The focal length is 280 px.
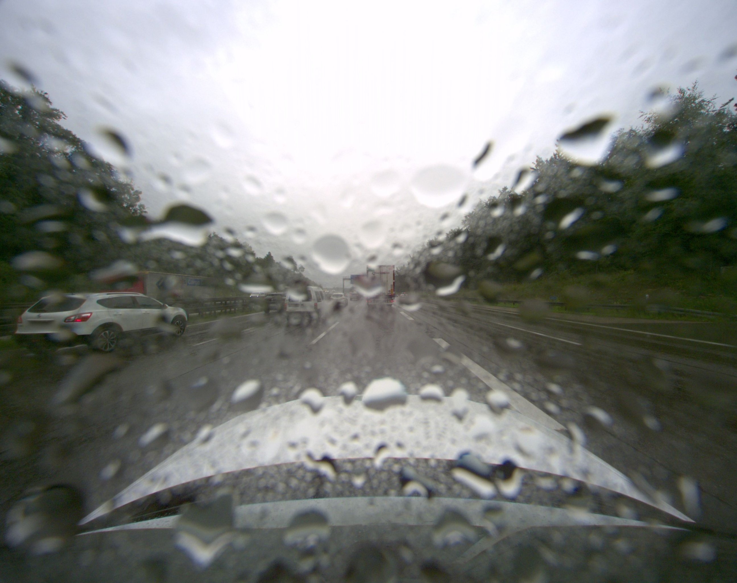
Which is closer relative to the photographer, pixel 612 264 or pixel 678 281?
pixel 678 281

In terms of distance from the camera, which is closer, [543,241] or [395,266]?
[395,266]

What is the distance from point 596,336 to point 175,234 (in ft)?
309

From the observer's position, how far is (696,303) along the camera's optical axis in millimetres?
14917

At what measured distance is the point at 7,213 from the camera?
2948 centimetres

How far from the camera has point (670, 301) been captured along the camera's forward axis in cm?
1482

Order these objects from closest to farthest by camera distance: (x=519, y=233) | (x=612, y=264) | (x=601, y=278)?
1. (x=601, y=278)
2. (x=612, y=264)
3. (x=519, y=233)

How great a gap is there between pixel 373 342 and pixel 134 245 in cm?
6182

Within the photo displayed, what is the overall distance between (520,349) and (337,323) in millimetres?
8560

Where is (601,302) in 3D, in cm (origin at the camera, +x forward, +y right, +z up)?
(1960, 1618, -88)

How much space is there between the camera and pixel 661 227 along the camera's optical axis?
17.1 m

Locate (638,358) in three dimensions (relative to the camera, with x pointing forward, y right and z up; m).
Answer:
(6.14, 5.90, -1.50)

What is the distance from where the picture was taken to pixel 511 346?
7490 mm

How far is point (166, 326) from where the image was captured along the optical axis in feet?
30.3

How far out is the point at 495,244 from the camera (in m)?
47.4

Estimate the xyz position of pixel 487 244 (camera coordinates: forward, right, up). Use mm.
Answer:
(47813, 19748, 7689)

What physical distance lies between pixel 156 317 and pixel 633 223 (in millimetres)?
35129

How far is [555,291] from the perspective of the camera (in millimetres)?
25676

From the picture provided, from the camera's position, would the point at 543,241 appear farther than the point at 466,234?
No

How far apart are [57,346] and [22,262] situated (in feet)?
162

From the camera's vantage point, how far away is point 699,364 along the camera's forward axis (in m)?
5.55

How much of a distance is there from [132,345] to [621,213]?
34752 millimetres

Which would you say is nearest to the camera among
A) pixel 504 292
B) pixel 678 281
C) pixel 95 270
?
pixel 678 281
